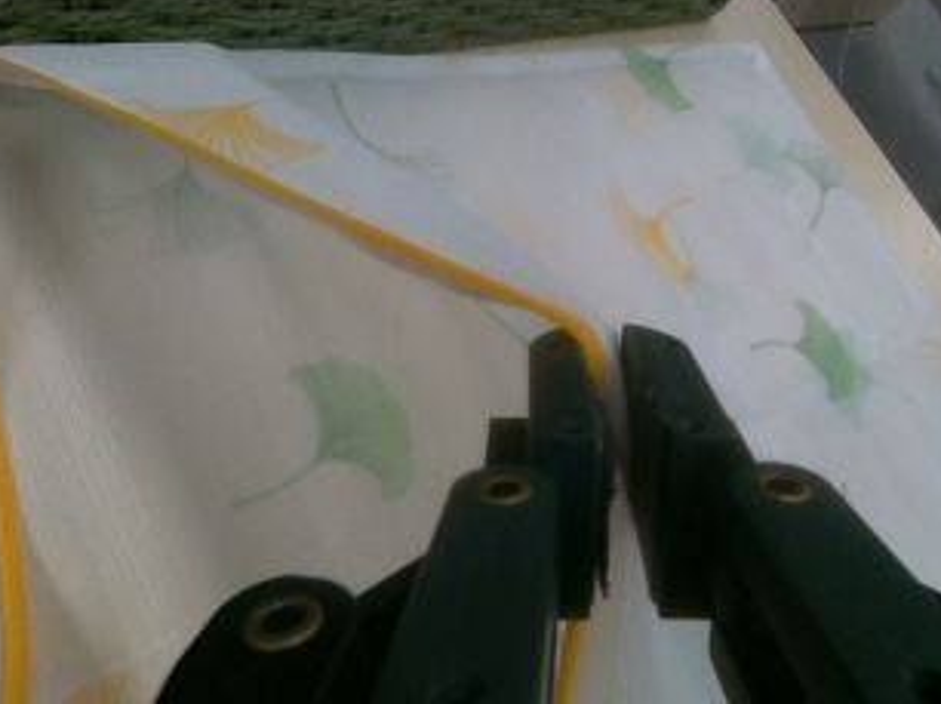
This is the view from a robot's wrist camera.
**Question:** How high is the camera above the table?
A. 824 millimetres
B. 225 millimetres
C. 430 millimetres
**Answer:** B

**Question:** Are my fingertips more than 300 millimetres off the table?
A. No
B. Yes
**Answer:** A

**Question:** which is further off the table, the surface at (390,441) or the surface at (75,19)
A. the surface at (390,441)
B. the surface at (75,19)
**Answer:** B

